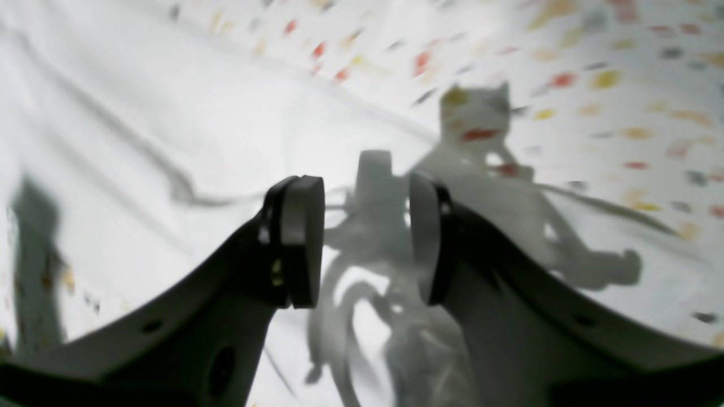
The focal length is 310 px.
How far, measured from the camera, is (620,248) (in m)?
0.198

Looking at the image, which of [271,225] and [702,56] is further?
[702,56]

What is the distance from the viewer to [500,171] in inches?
8.29

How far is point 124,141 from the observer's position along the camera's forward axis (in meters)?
0.239

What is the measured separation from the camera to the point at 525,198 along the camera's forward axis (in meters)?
0.208

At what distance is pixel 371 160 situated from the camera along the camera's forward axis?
221mm

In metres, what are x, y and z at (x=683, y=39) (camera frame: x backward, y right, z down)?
(-0.191, 0.203, -0.104)

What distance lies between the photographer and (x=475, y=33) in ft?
0.693

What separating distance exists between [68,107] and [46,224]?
0.095 meters

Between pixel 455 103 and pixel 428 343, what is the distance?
166mm

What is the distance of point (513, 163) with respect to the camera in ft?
0.686

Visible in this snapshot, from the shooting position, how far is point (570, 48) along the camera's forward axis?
0.202 m

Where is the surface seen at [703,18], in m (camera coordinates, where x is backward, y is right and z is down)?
(-0.189, 0.215, -0.117)

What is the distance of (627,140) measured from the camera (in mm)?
198

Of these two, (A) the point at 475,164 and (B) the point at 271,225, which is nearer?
(B) the point at 271,225

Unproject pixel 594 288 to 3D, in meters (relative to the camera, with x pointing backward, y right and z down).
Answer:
(-0.200, 0.151, 0.055)

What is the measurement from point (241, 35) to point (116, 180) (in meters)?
0.147

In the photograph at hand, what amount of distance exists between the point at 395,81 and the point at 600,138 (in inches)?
5.51

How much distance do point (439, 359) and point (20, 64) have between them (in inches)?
16.07

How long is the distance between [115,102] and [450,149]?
0.854 ft
